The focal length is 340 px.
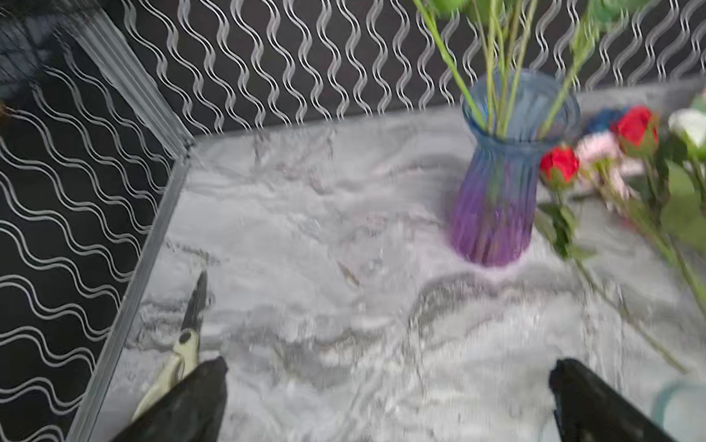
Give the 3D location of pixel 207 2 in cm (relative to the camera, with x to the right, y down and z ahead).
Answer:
(-21.8, -31.1, 52.6)

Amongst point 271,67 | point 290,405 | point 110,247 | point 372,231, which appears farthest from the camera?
point 271,67

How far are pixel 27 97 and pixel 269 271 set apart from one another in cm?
35.3

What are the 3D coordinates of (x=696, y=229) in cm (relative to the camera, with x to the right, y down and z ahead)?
(40.3, 1.0, 36.0)

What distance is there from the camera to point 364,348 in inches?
16.59

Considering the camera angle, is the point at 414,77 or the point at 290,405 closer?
the point at 290,405

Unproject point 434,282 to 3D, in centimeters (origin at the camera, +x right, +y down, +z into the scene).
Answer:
(10.8, 7.4, 44.7)

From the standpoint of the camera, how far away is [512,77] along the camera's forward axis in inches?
11.73

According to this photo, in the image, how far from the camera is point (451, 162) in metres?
0.543

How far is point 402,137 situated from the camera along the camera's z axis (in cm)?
59.1

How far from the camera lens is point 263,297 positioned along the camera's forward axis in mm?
482

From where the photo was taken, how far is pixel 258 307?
1.558 feet

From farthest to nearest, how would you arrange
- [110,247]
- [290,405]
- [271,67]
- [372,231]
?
[271,67] → [110,247] → [372,231] → [290,405]

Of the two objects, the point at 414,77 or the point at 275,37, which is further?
the point at 414,77

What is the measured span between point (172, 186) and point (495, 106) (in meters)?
0.570

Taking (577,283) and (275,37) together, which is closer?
(577,283)

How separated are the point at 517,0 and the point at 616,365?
36.8 centimetres

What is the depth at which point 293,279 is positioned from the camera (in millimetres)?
486

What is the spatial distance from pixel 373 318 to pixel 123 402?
0.299 m

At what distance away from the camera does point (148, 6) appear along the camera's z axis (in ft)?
1.746

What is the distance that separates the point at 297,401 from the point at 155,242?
34.0 centimetres

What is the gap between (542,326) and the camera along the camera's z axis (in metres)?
0.392

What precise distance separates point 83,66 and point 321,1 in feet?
1.198
